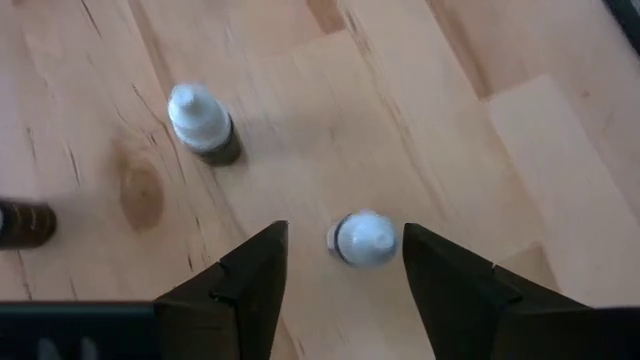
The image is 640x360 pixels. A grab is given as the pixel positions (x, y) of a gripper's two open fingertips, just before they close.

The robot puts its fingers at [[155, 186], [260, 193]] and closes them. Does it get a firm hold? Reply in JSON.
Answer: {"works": false, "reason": "slips"}

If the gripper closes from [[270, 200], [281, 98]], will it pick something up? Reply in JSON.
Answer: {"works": false, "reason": "misses"}

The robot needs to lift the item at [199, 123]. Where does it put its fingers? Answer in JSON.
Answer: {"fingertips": [[162, 135], [264, 142]]}

